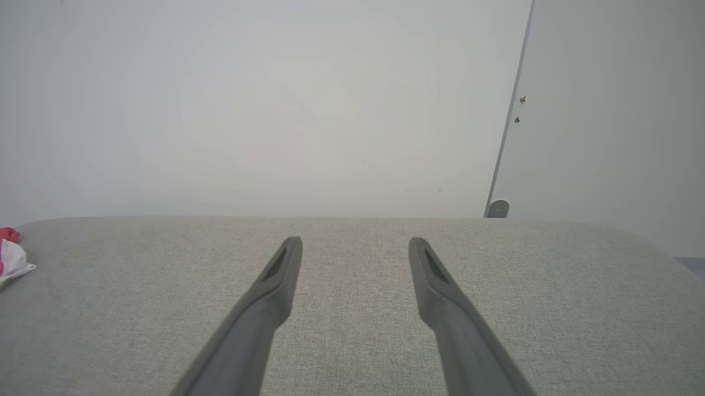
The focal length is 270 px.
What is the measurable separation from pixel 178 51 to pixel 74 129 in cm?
33.5

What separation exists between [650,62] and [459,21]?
0.355 m

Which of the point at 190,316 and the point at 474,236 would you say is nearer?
the point at 190,316

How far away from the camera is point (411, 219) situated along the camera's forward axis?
15.91 inches

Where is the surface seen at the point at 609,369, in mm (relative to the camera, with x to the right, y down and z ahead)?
(193, 113, 195)

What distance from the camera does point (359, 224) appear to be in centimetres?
39.6

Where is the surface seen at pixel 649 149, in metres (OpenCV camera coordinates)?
(0.593, -0.141, 0.518)

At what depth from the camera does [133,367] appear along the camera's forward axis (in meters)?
0.217

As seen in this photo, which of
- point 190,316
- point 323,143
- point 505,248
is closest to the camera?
point 190,316

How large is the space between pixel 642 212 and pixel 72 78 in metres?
1.246

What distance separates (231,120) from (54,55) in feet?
1.227

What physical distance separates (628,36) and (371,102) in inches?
17.41

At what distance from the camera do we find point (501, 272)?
28.7cm

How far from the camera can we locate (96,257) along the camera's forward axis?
14.47 inches

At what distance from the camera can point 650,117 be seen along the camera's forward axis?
19.19 inches

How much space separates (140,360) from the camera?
222 mm

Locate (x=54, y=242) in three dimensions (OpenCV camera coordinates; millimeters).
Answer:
(-491, 39, 426)

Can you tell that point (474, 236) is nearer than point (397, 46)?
Yes

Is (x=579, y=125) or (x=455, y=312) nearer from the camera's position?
(x=455, y=312)

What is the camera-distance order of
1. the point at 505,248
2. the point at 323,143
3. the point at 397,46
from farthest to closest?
the point at 323,143 → the point at 397,46 → the point at 505,248

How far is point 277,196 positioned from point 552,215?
0.626 m

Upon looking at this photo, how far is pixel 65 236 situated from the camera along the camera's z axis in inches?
17.51

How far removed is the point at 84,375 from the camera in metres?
0.212
